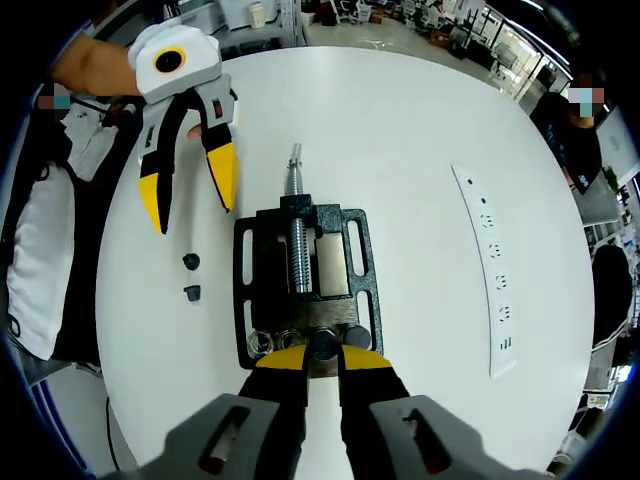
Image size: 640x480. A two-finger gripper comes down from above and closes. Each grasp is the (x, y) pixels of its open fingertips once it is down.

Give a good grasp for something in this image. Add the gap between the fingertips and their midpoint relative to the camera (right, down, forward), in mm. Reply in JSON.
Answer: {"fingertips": [[177, 261], [210, 262]], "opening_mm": 47, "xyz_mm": [-142, 15, 200]}

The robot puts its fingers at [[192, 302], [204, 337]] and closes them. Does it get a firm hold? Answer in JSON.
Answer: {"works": false, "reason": "finger_hits_object"}

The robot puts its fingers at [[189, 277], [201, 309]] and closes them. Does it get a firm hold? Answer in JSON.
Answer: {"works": true}

